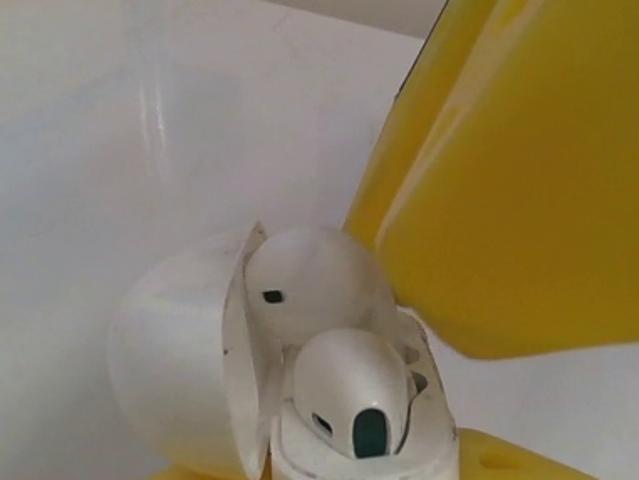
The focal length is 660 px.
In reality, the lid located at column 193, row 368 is 1.8 centimeters wide.
